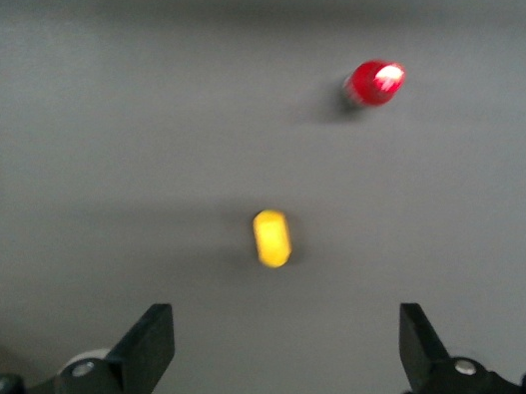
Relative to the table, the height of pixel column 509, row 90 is 0.0 cm.
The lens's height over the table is 55.1 cm.
